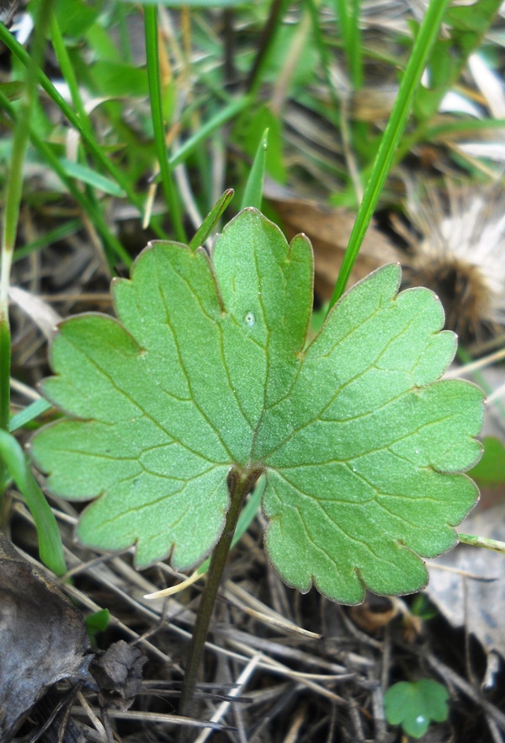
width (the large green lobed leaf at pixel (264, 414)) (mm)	47
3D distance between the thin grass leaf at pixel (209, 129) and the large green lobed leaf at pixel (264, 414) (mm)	59
